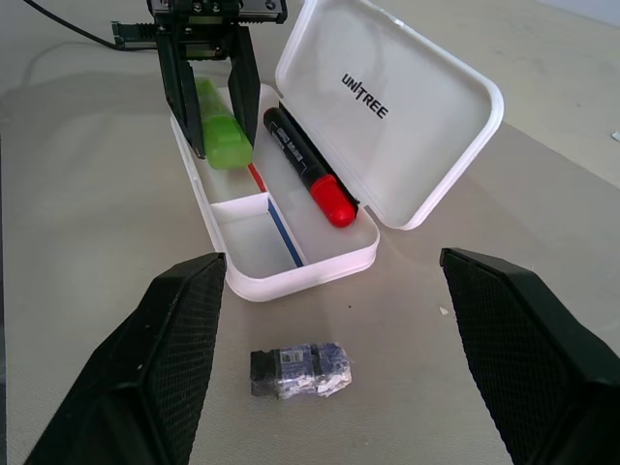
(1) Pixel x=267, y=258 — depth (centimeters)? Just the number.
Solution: 21.8
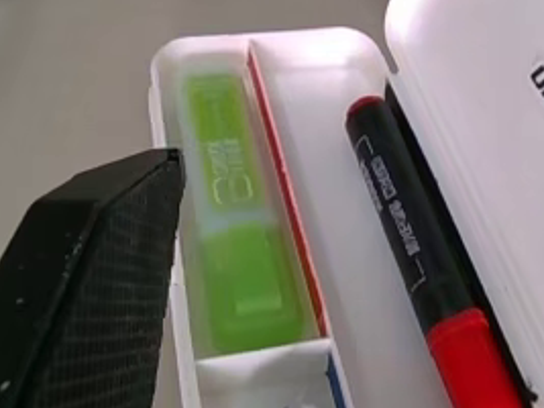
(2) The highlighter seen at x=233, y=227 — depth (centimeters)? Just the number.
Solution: 24.5
